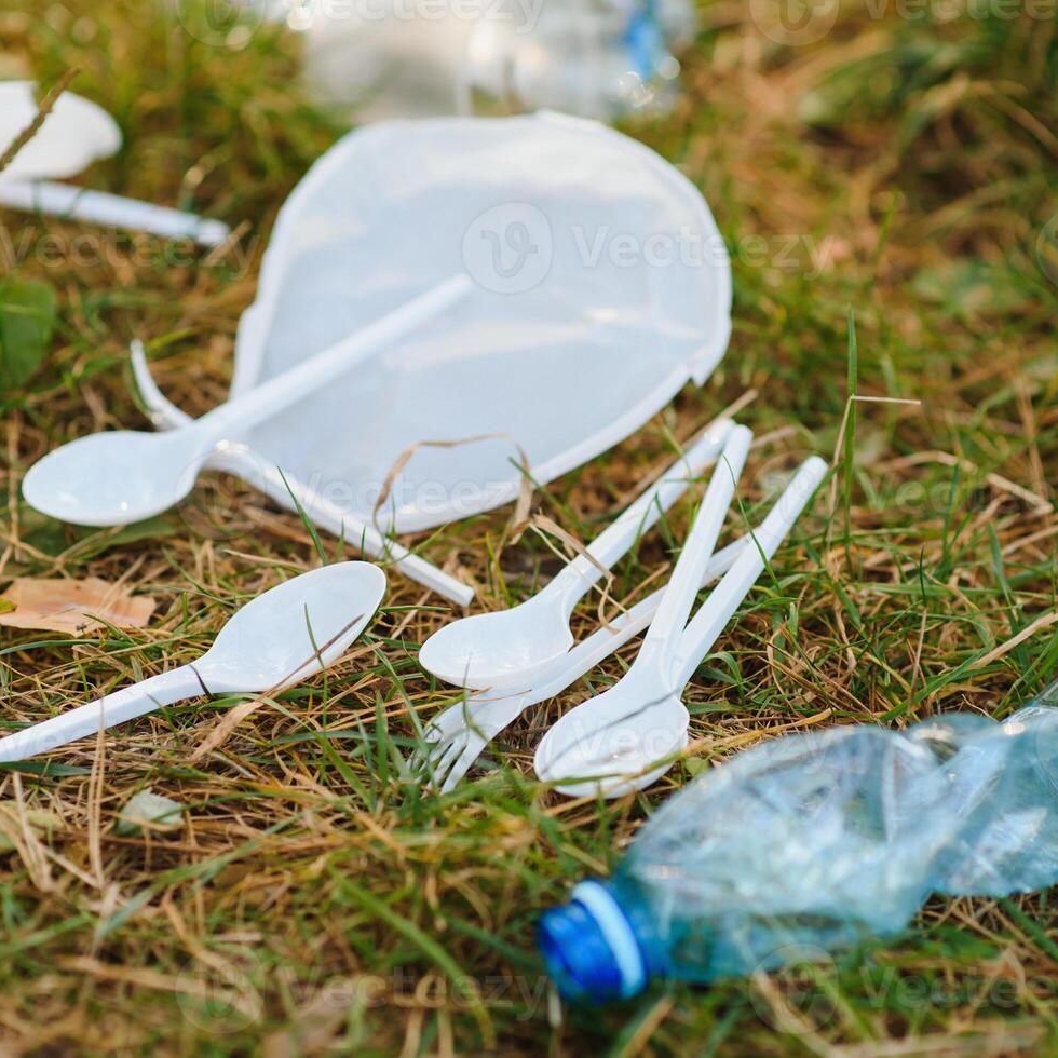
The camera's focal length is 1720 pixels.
How far is the white plastic spoon at <229, 667> from me, looking through this camera, in centimetres?
Approximately 47.0 centimetres
How far is the white plastic fork at <505, 705> from me, looking through this camera, in centimetres?
Approximately 46.8 centimetres
How far is the crushed plastic bottle at <932, 814> from me, looking through this camera, in centimetres?
Approximately 42.6 centimetres
How far is the white plastic plate at <524, 328> from me, looking through this camera, in centimetres?
Approximately 56.1 centimetres
How far is the blue bottle cap from me, looking through this camera, in centimetres?
Approximately 39.5 centimetres
How far is pixel <473, 492> from me, looking through this camera, in centimetres?
Approximately 53.1 centimetres
